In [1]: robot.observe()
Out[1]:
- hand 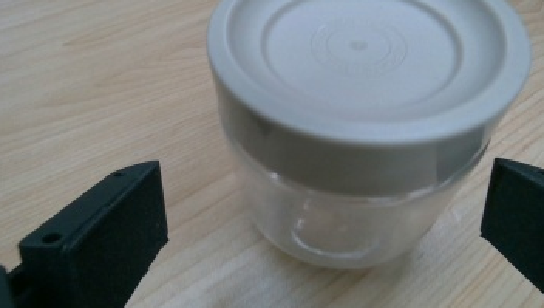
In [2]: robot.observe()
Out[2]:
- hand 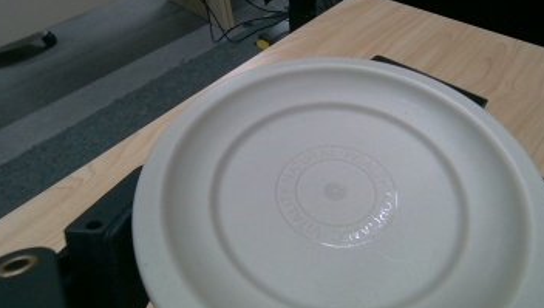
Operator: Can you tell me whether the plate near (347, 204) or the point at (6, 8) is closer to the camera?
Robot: The plate near (347, 204)
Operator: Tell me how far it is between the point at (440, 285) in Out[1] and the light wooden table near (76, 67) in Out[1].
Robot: Approximately 24.0 centimeters
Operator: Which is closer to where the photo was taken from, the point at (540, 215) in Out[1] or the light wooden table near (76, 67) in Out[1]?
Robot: The point at (540, 215) in Out[1]
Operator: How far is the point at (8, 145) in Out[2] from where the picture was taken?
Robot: Approximately 125.3 centimeters
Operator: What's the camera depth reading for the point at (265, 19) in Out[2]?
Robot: Approximately 168.7 centimeters
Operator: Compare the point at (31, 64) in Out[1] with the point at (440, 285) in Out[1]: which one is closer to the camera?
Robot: The point at (440, 285) in Out[1]
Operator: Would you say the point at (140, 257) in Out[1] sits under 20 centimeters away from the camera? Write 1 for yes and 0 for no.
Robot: 1
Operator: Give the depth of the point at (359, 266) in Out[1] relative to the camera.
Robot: Approximately 13.5 centimeters
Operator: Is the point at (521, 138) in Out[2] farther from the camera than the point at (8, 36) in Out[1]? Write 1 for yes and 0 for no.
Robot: 1
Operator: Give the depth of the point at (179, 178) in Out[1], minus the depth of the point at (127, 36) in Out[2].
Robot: -150.1 centimeters
